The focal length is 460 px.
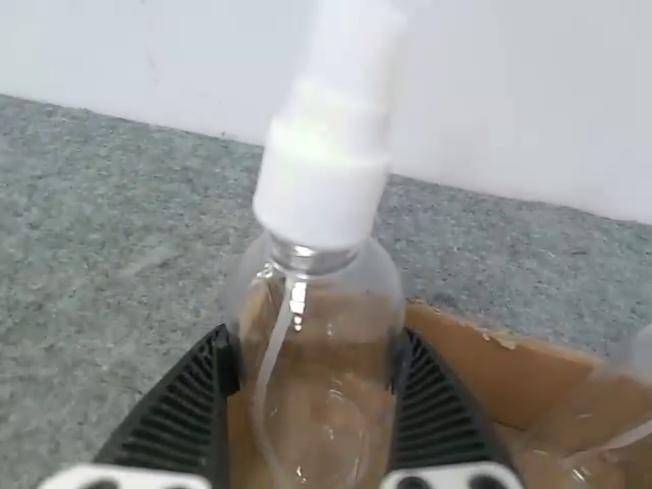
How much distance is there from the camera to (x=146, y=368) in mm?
188

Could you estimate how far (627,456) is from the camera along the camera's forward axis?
16.7 cm

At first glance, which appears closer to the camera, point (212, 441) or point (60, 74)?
point (212, 441)

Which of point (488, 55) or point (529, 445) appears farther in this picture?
point (488, 55)

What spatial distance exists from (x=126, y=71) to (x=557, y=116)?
0.863 feet

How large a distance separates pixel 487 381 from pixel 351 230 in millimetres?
102

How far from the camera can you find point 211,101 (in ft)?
0.971

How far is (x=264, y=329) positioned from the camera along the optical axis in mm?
112

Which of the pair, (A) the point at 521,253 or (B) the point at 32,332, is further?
(A) the point at 521,253

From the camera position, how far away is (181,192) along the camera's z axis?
0.267 m

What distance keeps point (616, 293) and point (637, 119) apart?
98mm

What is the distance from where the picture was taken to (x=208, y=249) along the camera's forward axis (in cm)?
23.7

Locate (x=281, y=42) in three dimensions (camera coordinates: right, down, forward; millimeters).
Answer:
(-31, -115, 262)

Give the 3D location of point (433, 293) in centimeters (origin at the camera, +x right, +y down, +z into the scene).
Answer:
(5.0, 2.5, 23.4)

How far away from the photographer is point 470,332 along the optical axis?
0.160 metres

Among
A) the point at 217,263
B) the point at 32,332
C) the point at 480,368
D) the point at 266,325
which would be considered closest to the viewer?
the point at 266,325

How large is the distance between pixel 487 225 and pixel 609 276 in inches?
2.81

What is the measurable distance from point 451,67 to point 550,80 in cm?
5.3

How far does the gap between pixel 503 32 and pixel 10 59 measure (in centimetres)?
30.7

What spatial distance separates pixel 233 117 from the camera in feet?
0.987

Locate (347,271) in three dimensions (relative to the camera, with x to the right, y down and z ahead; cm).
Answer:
(0.3, 0.6, 10.7)

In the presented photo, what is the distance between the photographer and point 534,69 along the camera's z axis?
24.8 cm

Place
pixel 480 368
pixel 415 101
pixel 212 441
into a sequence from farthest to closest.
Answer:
1. pixel 415 101
2. pixel 480 368
3. pixel 212 441
